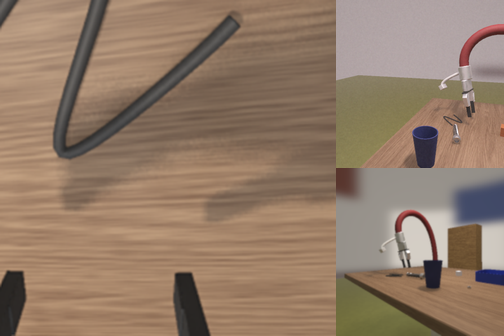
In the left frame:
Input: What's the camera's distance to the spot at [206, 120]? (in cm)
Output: The spot at [206, 120] is at a depth of 16.8 cm.
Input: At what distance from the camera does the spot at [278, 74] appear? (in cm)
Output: The estimated depth of the spot at [278, 74] from the camera is 15.5 cm.
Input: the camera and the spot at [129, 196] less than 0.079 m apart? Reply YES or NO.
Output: NO.
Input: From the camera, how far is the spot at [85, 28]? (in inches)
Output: The camera sees the spot at [85, 28] at a depth of 5.4 in.
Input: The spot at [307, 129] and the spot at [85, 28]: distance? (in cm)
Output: Between the spot at [307, 129] and the spot at [85, 28], the distance is 10.0 cm.
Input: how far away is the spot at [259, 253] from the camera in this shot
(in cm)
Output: The depth of the spot at [259, 253] is 22.1 cm.
